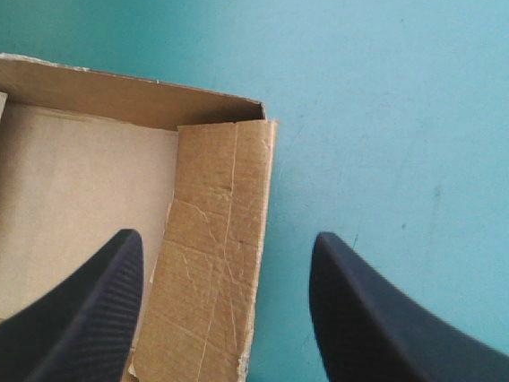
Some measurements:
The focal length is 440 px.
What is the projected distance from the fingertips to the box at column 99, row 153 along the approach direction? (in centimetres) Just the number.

22.5

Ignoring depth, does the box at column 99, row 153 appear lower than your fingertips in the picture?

no

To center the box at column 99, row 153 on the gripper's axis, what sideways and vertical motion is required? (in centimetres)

left 9.9, down 5.8

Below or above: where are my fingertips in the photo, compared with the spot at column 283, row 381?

above

